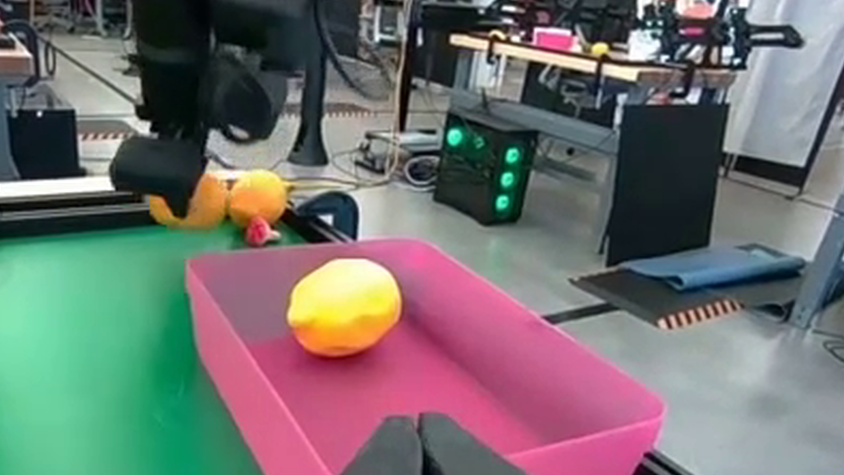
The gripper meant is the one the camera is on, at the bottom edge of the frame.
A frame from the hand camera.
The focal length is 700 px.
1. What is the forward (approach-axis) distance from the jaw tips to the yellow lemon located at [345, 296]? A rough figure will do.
approximately 0.35 meters
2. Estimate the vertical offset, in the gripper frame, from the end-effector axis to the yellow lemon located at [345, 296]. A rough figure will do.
down 0.09 meters
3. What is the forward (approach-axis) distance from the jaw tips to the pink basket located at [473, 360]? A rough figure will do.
approximately 0.34 meters
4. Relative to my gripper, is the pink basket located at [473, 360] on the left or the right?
right
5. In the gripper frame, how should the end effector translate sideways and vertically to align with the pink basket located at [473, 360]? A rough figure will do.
right 0.08 meters; down 0.13 meters
